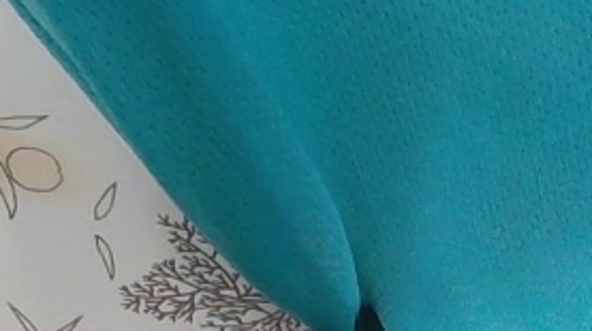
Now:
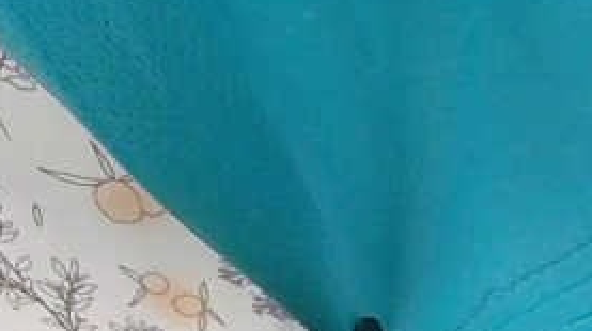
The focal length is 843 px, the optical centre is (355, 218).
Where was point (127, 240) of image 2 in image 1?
out of view
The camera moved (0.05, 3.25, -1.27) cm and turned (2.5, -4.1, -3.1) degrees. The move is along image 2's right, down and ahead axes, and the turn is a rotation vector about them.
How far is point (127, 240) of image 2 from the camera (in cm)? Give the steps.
Match in image 1: out of view, so can't triangulate
Estimated depth: about 17.3 cm
